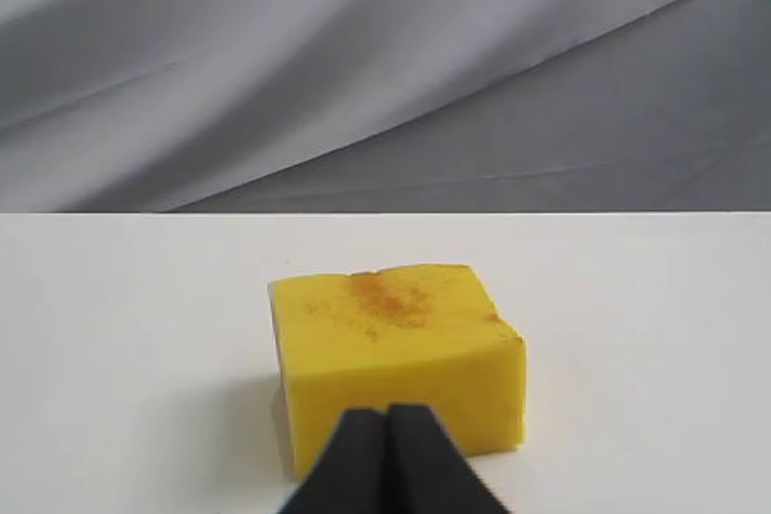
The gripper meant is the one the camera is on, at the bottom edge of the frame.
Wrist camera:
Q: How much space is there between your fingertips and the thick yellow foam sponge? (Unit: millimeters)
A: around 256mm
